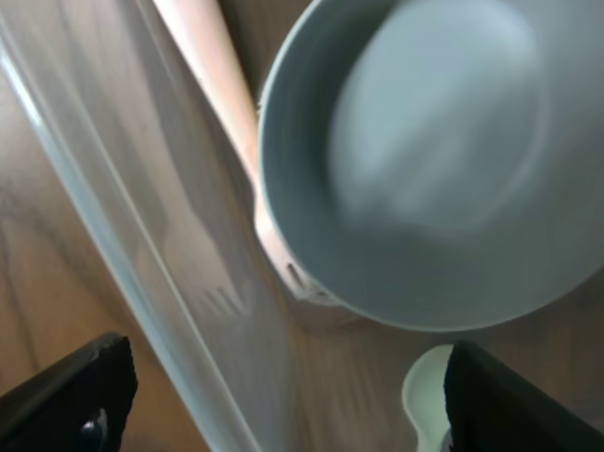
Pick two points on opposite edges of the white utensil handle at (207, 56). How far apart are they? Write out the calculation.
True size ≈ 1.8 cm
Endpoints: (189, 65), (232, 45)
Apparent size = √((232 − 189)² + (65 − 45)²) = 47 px
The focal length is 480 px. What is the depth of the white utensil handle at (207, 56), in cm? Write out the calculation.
Distance = focal length × true size / apparent size = 480 × 1.8 / 47 = 18.4 cm
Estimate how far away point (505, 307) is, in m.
0.17
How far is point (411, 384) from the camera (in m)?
0.23
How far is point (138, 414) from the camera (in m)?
0.24
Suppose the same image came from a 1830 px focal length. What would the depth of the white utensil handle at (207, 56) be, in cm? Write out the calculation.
Distance = focal length × true size / apparent size = 1830 × 1.8 / 47 = 70.1 cm
